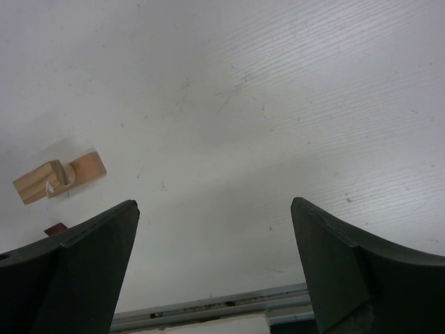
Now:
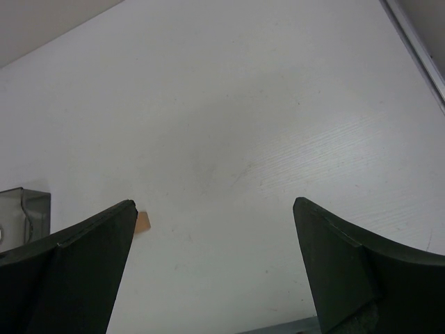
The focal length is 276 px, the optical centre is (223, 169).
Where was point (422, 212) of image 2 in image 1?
out of view
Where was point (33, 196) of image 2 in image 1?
out of view
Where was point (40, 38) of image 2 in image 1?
out of view
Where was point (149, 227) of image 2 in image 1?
[104, 172]
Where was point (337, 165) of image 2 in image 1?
[386, 78]
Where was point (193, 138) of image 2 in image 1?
[150, 33]
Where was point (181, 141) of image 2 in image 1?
[131, 38]
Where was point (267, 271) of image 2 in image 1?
[270, 229]
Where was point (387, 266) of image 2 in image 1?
on the gripper
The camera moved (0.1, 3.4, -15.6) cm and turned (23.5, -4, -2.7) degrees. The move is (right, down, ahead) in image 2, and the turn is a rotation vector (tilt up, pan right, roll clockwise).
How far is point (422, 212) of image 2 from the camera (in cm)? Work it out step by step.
Same point in image 1: out of view, so can't triangulate
Depth by eye ≈ 36.6 cm
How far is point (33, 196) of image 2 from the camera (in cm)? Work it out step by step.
Same point in image 1: out of view, so can't triangulate
Depth by eye ≈ 52.5 cm
